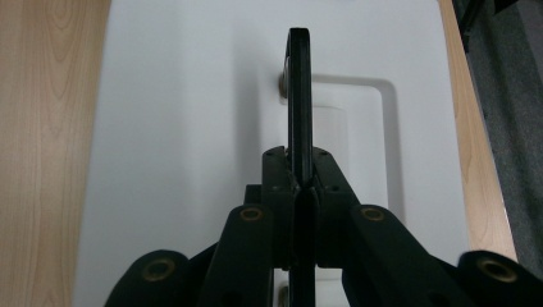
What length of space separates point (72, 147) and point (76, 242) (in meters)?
0.089

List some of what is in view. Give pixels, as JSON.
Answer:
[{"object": "white lid", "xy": [178, 128]}]

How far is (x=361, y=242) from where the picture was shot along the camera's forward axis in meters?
0.064

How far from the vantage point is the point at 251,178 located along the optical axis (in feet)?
0.507

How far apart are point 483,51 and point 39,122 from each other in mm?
1557

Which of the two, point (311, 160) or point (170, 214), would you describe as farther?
point (170, 214)

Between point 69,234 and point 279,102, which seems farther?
point 69,234

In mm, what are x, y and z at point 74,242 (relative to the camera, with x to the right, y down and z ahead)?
(-178, 81, 250)

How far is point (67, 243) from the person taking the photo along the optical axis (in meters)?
0.249

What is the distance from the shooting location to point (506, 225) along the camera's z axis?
13.55 inches

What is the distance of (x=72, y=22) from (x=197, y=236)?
0.956 feet

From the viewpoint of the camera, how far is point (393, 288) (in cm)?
5.0

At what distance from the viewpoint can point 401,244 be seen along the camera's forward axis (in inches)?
2.37

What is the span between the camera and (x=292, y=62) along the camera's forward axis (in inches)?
3.93

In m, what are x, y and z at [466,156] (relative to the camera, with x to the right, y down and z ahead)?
(0.250, 0.005, 0.353)

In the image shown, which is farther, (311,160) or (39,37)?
(39,37)

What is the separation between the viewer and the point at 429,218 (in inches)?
6.75

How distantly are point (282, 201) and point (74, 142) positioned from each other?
0.270 metres
